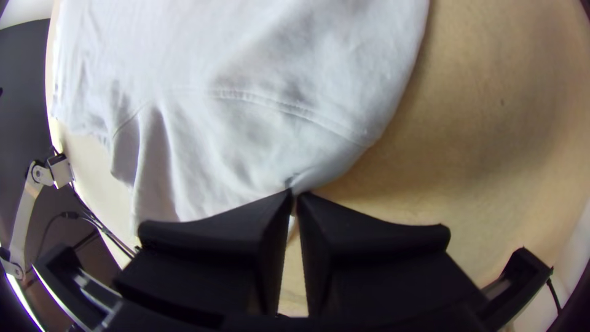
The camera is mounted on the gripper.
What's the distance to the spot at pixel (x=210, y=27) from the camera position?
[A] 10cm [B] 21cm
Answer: A
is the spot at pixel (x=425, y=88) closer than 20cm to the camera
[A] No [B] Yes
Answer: B
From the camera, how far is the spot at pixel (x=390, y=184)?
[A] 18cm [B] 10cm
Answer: B
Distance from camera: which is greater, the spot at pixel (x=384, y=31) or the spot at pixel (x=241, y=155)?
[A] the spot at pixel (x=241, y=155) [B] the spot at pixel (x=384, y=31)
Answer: A
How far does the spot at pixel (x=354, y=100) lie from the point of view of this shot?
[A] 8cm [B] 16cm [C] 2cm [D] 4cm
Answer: A
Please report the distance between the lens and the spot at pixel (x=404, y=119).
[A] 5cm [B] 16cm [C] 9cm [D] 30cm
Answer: C
